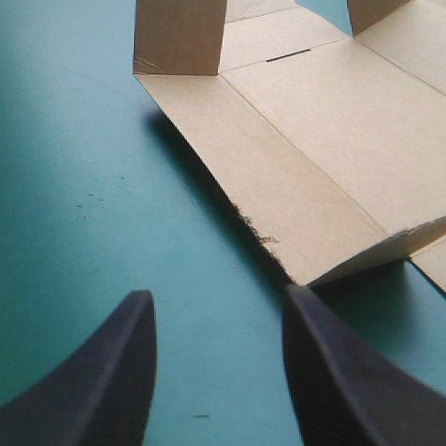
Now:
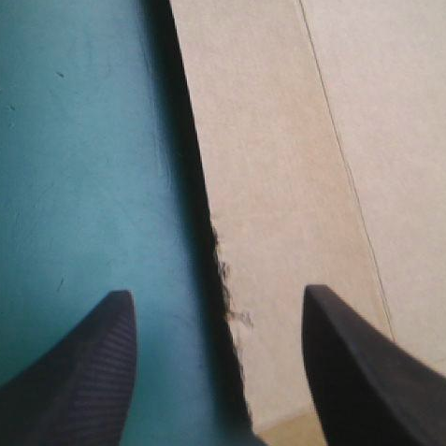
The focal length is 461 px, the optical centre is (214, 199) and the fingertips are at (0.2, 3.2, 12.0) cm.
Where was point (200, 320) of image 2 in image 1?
[251, 264]
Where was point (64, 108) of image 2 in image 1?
[129, 191]
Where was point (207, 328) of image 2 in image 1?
[254, 262]
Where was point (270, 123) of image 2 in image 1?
[249, 151]
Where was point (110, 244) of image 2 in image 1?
[179, 244]
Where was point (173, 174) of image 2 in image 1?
[203, 200]
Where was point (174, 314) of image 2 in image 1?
[233, 267]
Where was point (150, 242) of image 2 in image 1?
[202, 236]
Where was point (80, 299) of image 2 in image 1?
[171, 274]
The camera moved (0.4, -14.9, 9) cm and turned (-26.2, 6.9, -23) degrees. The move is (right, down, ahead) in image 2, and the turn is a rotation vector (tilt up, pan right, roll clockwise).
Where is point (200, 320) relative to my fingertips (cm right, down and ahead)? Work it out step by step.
Match in image 1: (251, 264)
Lens distortion: small
Corrected for the turn = (251, 264) rotated by (26.2, -6.9, 23) degrees = (210, 52)
Disparity in y = 52 - 320 = -268 px
Pixels from centre = 52 - 199 = -147 px
Depth = (focal length * move down - pixels from centre * move ahead) / disparity = (461 * (-14.9) - (-147) * 9) / (-268) = (-6868.9 - (-1323)) / (-268) = -5545.9 / (-268) = 20.7 cm
Right of the camera = (x - centre x) * depth / focal length = (200 - 214) * 20.7 / 461 = -0.6 cm
Down from the camera = (y - centre y) * depth / focal length = (320 - 199) * 20.7 / 461 = 5.4 cm
From the fingertips = (right, down, depth) - fingertips = (-0.6, 5.4, 20.7) - (0.2, 3.2, 12.0) = (-0.8, 2.2, 8.7) cm
Would closing now pinch that exact spot? no
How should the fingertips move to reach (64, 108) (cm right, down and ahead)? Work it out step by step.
Match in image 1: (129, 191)
Lens distortion: small
Corrected for the turn = (129, 191) rotated by (26.2, -6.9, 23) degrees = (113, -90)
Disparity in y = -90 - 108 = -198 px
Pixels from centre = -90 - 199 = -289 px
Depth = (focal length * move down - pixels from centre * move ahead) / disparity = (461 * (-14.9) - (-289) * 9) / (-198) = (-6868.9 - (-2601)) / (-198) = -4267.9 / (-198) = 21.6 cm
Right of the camera = (x - centre x) * depth / focal length = (64 - 214) * 21.6 / 461 = -7.0 cm
Down from the camera = (y - centre y) * depth / focal length = (108 - 199) * 21.6 / 461 = -4.3 cm
From the fingertips = (right, down, depth) - fingertips = (-7.0, -4.3, 21.6) - (0.2, 3.2, 12.0) = (-7.2, -7.5, 9.6) cm
Would closing now pinch that exact spot? no
